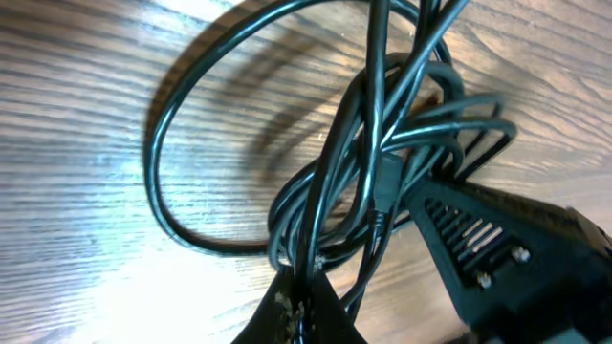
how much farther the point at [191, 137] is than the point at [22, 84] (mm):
30
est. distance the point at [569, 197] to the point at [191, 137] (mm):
417
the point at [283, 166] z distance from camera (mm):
140
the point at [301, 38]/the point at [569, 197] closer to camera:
point at [301, 38]
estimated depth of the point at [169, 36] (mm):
94
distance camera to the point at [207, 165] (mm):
123
